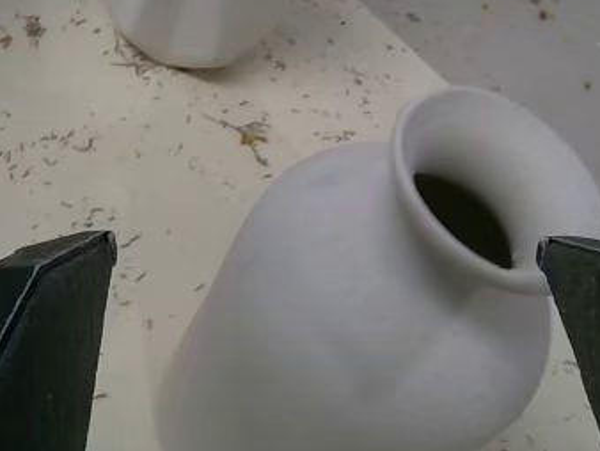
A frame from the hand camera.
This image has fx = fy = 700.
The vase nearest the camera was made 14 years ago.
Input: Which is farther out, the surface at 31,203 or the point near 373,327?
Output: Of the surface at 31,203 and the point near 373,327, the one farther from the camera is the surface at 31,203.
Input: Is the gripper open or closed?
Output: It is open.
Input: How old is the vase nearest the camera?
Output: 14 years
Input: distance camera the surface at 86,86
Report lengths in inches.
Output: The estimated depth of the surface at 86,86 from the camera is 10.9 inches.
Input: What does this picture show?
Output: A white vase with a wide flared mouth sits between two dark gripper fingers on a pale surface scattered with small dry plant bits, with part of another white object behind it.
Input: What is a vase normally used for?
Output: It is normally used to hold flowers or as decoration.
